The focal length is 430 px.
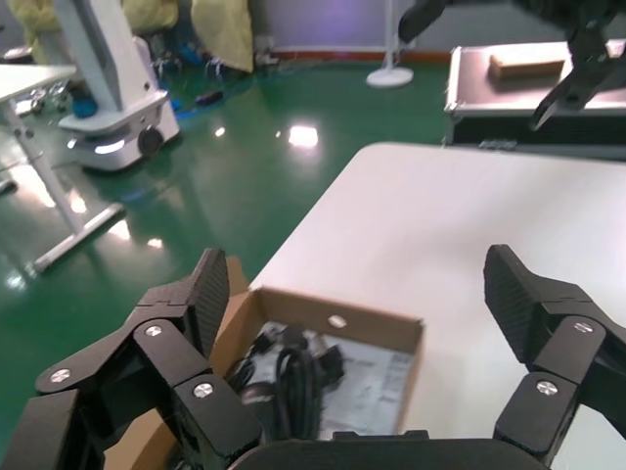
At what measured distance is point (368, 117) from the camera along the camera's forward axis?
2680 millimetres

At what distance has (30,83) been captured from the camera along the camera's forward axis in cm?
150.6

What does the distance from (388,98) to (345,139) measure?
66.1 centimetres

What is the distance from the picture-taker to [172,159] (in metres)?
2.418

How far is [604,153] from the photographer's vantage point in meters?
1.399

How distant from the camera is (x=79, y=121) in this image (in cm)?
231.8

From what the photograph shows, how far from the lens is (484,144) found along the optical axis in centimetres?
149.8

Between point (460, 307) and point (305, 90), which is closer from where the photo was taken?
point (460, 307)

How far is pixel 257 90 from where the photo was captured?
3.151 m

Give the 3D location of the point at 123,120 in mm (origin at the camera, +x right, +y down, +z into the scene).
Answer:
(-1003, -605, 2296)

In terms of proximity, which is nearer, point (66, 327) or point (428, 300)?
point (428, 300)

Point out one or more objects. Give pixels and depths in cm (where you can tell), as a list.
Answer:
- box (342, 321): 42.7 cm
- cord (295, 376)

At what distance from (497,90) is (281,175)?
43.55 inches

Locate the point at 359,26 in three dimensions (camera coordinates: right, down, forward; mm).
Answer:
(370, -1645, 3361)

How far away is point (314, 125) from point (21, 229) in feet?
5.355

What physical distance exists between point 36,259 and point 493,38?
317.2cm

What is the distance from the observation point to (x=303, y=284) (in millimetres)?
509

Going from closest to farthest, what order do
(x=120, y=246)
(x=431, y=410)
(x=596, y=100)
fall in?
(x=431, y=410), (x=596, y=100), (x=120, y=246)
